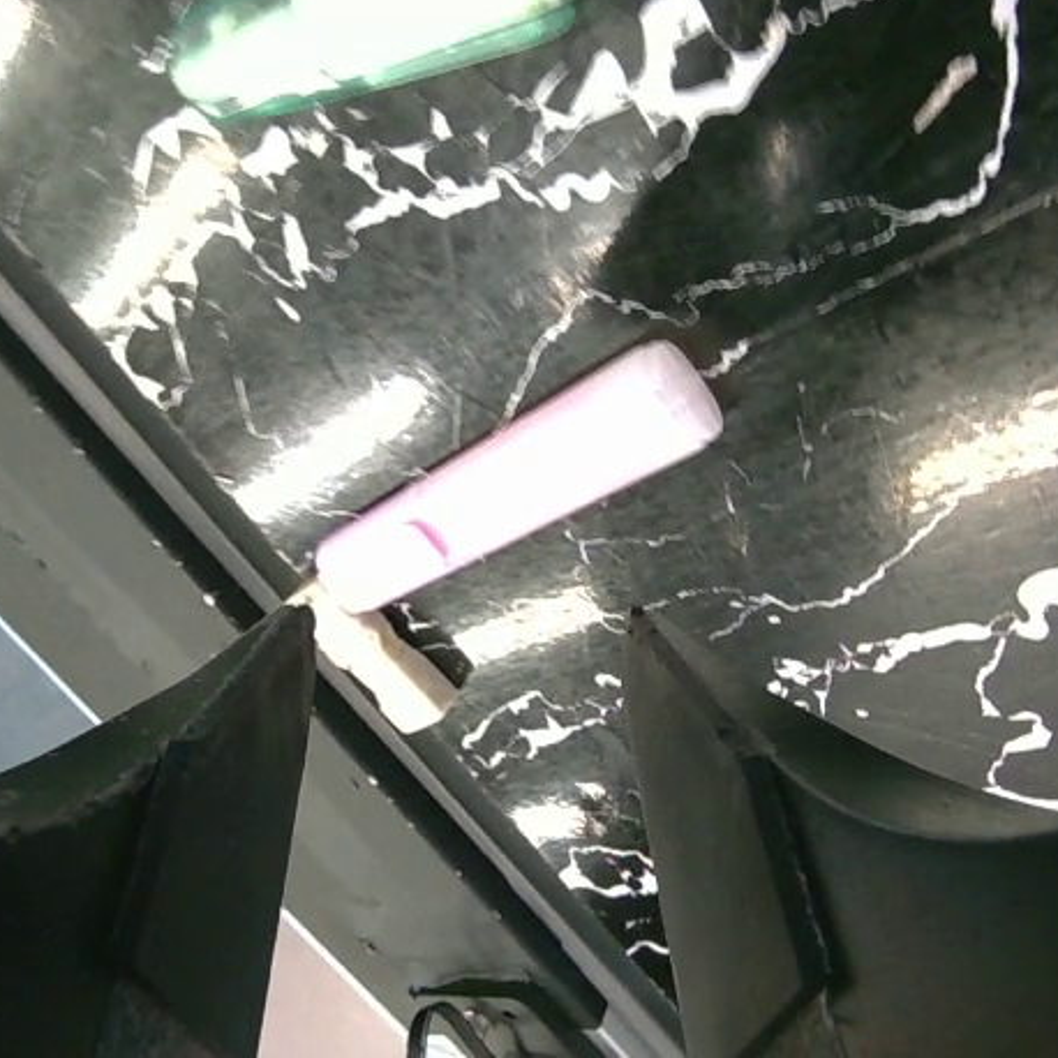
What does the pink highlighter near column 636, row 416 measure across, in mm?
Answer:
Roughly 23mm
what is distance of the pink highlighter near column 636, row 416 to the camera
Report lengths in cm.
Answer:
Roughly 17.6cm
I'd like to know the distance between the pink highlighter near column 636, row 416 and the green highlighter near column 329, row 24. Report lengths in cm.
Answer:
Roughly 9.0cm
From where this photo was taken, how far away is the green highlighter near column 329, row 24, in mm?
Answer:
Roughly 159mm
